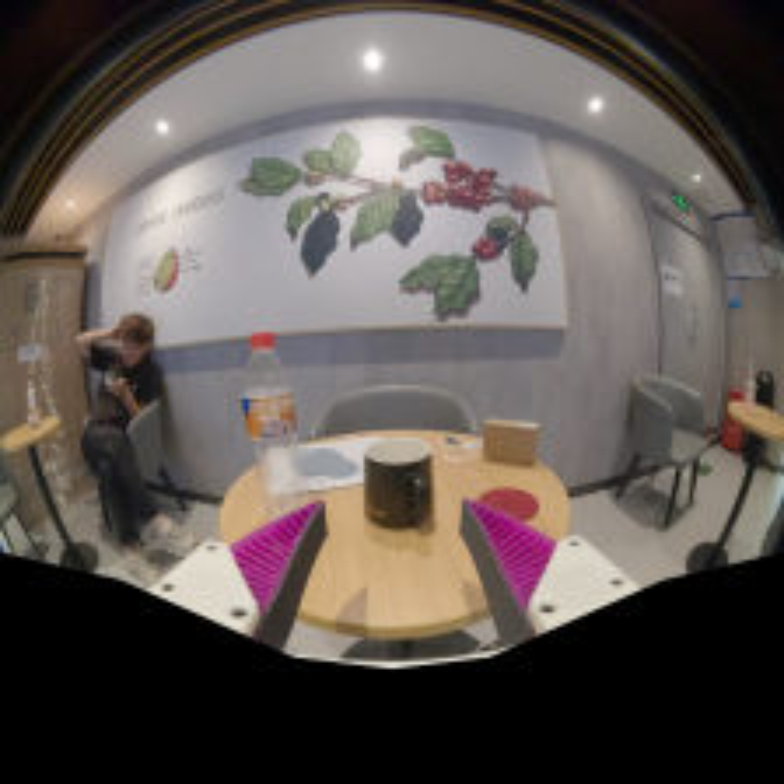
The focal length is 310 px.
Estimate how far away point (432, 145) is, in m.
1.199
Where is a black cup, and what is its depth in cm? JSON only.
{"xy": [397, 470], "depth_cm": 35.0}
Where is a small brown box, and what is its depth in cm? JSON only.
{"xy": [505, 439], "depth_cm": 52.7}
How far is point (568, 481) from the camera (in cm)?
163.6
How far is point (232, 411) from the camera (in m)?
1.528
